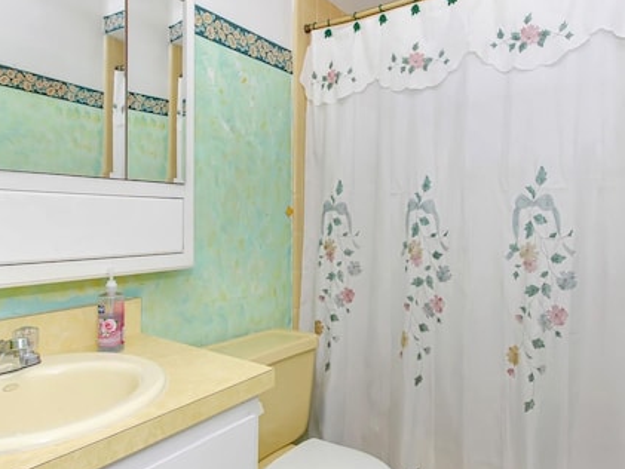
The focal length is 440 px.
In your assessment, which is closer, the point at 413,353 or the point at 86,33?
the point at 86,33

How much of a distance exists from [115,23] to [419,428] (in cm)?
164

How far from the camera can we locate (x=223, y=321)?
1.61 metres

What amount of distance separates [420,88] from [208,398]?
1262 millimetres

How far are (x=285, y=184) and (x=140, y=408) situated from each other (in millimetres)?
1197

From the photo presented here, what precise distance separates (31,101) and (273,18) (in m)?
1.00

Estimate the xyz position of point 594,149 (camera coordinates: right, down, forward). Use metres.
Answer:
(0.84, -0.25, 1.29)

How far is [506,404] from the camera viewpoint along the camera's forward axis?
141 cm

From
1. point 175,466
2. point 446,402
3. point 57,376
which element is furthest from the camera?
point 446,402

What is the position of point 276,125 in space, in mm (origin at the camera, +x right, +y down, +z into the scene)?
(-140, -440, 1822)

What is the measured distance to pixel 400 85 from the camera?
1.65 metres

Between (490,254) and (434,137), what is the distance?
0.46 m

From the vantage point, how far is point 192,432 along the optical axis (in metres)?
0.88

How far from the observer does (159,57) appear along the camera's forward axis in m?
1.39

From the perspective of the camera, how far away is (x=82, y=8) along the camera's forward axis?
124 centimetres

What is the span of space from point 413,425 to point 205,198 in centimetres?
111

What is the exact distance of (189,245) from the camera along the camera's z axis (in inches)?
56.5

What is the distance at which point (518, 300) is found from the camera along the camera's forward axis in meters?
1.39

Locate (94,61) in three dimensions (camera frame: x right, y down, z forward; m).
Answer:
(-0.60, -0.47, 1.26)

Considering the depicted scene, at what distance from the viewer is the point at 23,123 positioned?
112cm

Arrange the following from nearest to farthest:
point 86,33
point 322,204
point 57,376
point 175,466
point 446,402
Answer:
point 175,466, point 57,376, point 86,33, point 446,402, point 322,204

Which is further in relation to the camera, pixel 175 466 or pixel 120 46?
pixel 120 46

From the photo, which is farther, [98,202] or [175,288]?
[175,288]
